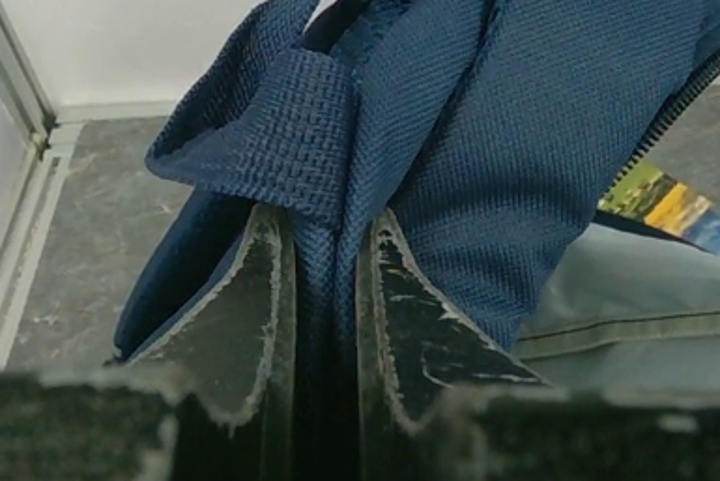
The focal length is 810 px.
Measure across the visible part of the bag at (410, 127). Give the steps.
Physical span ≈ 7.4 cm
Endpoints: (259, 6), (563, 250)
Span in pixels = √((563 − 259)² + (250 − 6)²) = 390 px
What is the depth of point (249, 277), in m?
0.106
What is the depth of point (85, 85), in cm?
85.0
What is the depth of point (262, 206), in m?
0.131
